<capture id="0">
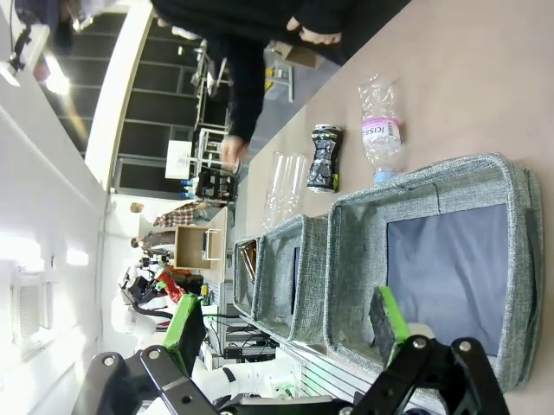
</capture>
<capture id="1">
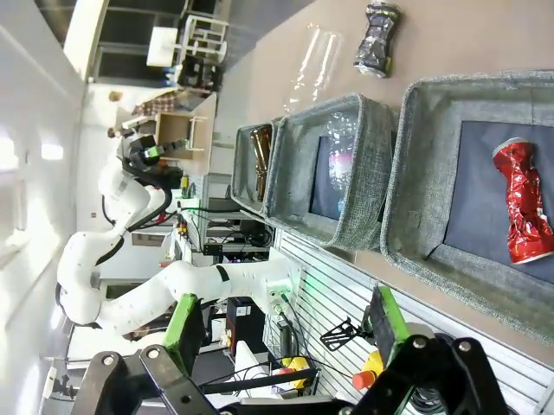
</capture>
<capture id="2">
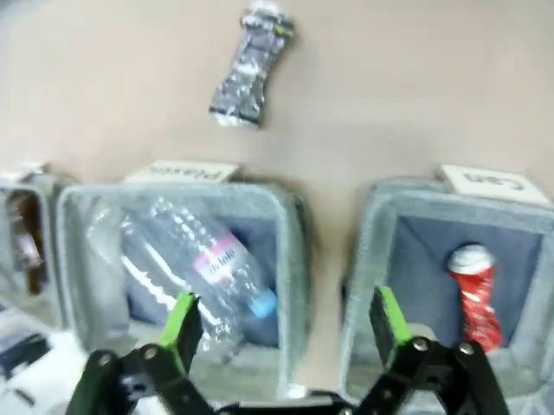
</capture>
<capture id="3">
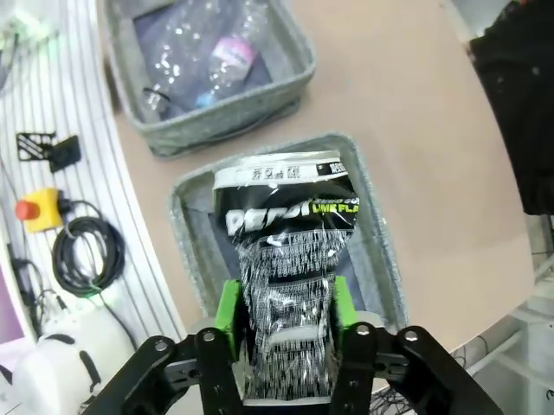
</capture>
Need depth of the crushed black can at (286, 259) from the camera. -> 0.12 meters
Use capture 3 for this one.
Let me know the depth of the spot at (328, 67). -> 0.43 meters
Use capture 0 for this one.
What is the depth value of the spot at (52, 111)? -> 2.62 meters
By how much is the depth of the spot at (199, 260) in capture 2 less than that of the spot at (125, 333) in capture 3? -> 0.18 meters
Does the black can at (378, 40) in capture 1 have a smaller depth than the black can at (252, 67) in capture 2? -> no
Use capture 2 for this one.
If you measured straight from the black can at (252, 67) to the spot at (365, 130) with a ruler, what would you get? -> 0.13 meters
